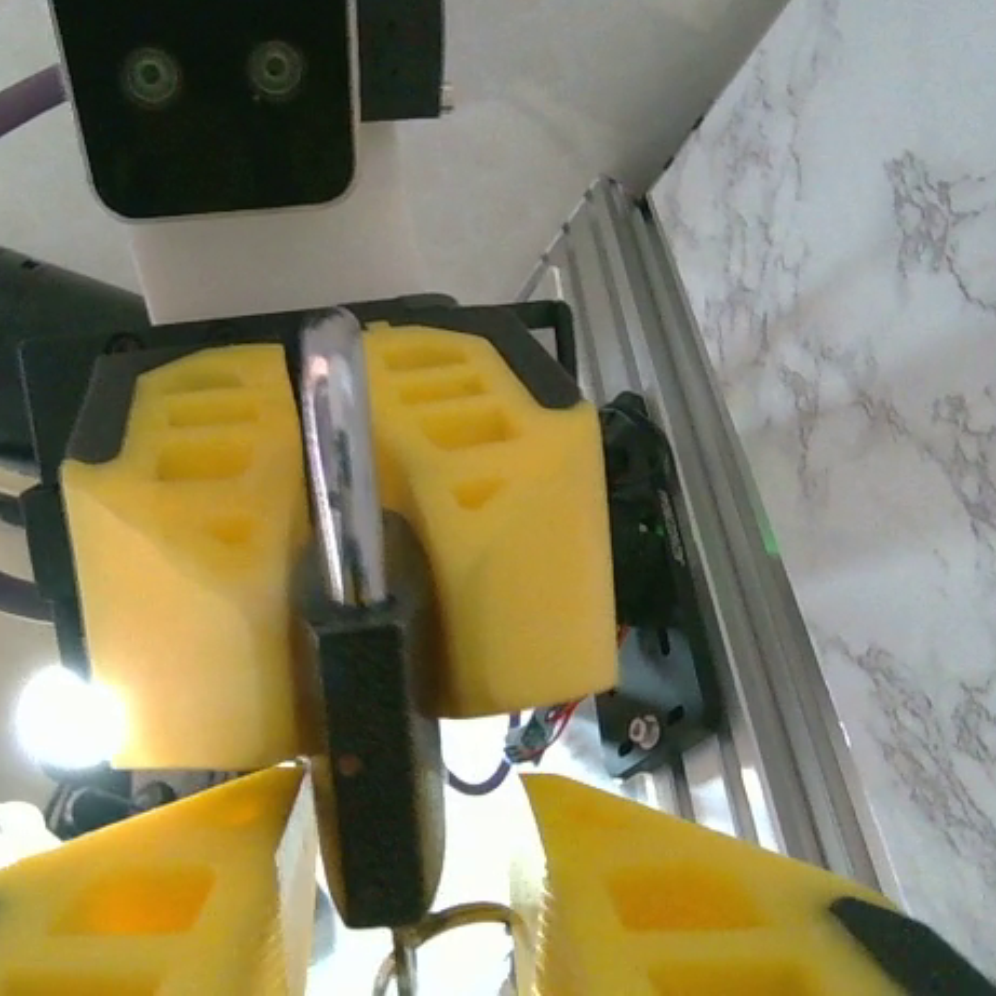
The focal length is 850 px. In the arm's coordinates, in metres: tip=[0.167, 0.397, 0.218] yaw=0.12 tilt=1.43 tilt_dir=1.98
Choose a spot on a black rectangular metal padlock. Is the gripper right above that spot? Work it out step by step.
Black rectangular metal padlock: at (374, 748)
Spot straight below the gripper: (411, 812)
Error right in the picture ~ 0.026 m (measured parallel to the ground, though from here the point appears left of the landing spot)
Error up in the picture ~ -0.009 m (measured parallel to the ground, though from here the point appears above the landing spot)
Picture right, in the arm's axes = (cos(yaw), sin(yaw)) = (cos(0.12), sin(0.12)) = (0.993, 0.120)
Picture up, in the arm's axes = (-sin(yaw), cos(yaw)) = (-0.120, 0.993)
Move = error right * picture right + error up * picture up = 0.026 * (0.993, 0.120) + (-0.009) * (-0.120, 0.993) = (0.027, -0.006) m
Target = tip + move = (0.167, 0.397) + (0.027, -0.006) = (0.194, 0.391) m
Length of the move = sqrt(0.027**2 + (-0.006)**2) = 0.028 m
Lined up (within 0.02 m)? 0.028 >= 0.02, so no
